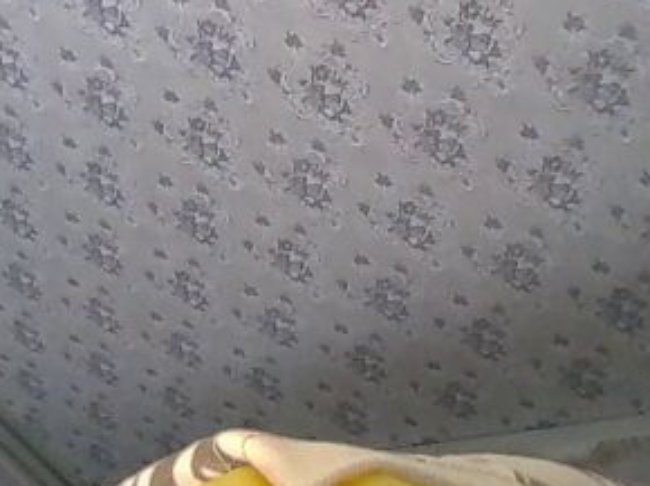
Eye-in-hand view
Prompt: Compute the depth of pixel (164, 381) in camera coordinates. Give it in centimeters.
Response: 90.4 cm.

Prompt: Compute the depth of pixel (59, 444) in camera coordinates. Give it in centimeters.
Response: 104.4 cm.

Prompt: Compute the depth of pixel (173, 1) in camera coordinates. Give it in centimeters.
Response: 60.0 cm.

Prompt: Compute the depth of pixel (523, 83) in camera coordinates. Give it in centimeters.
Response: 57.6 cm.

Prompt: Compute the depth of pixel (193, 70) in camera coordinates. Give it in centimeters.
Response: 63.6 cm.

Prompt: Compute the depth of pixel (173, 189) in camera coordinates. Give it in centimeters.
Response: 72.2 cm.

